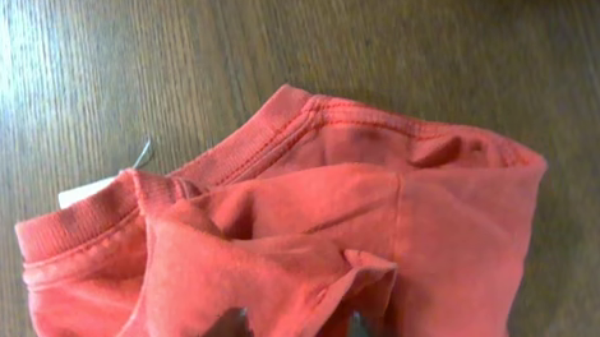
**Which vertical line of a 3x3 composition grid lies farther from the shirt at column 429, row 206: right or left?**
left

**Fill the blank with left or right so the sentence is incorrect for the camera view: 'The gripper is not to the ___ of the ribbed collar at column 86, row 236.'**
right

